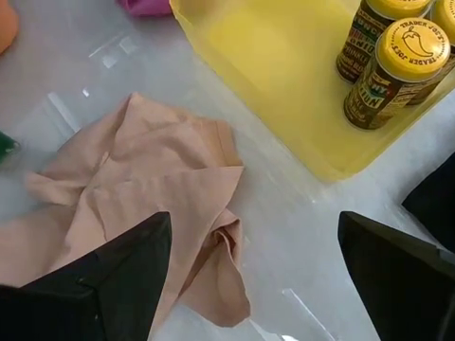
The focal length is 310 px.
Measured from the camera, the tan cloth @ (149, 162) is 0.303 metres away.
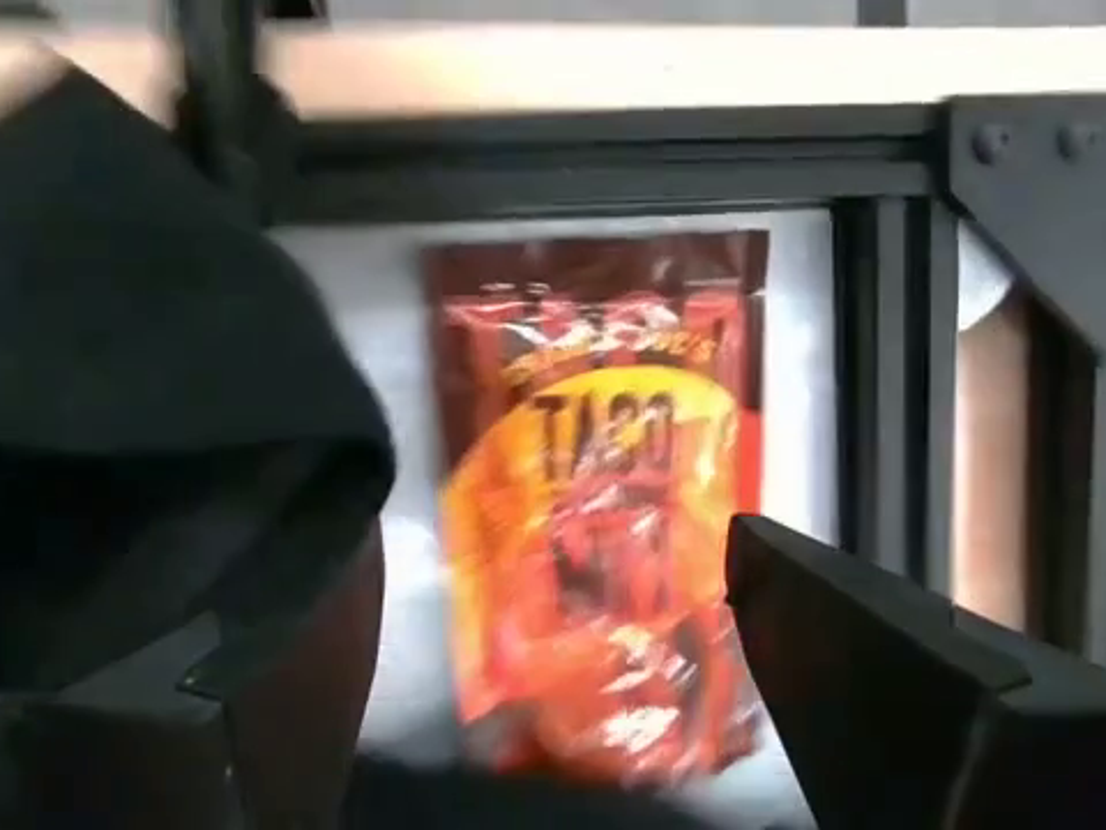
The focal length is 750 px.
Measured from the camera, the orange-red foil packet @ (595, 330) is 0.180 metres away.
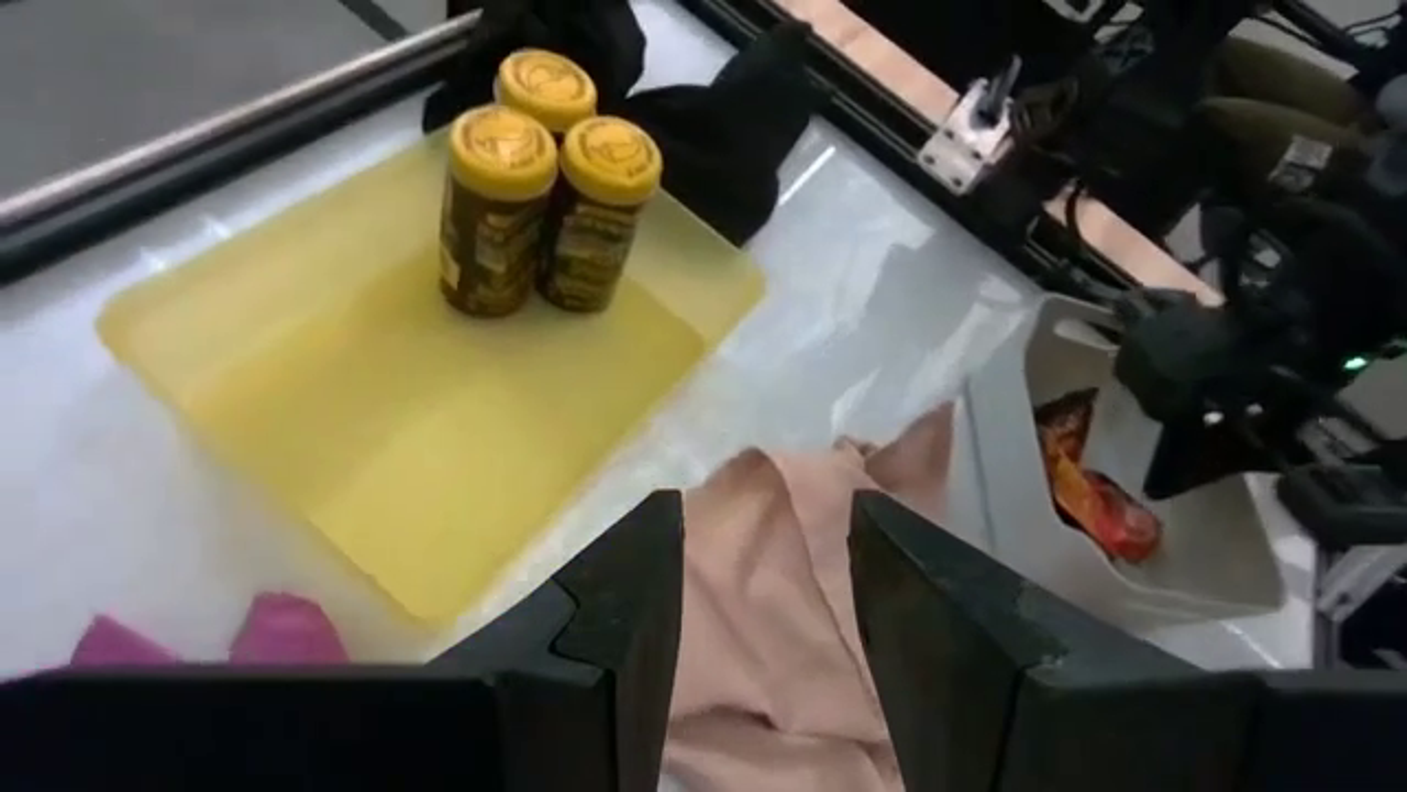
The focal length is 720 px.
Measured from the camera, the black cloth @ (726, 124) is 0.466 metres away.
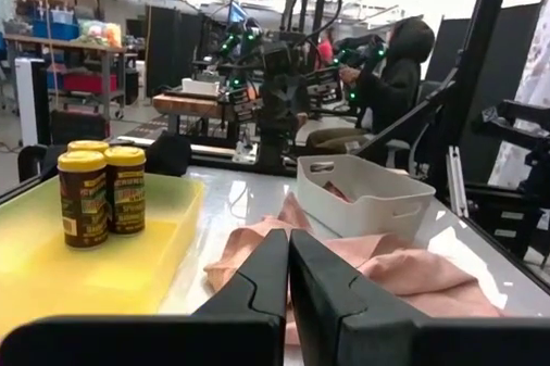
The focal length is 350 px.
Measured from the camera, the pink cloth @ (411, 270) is 0.406 metres away.
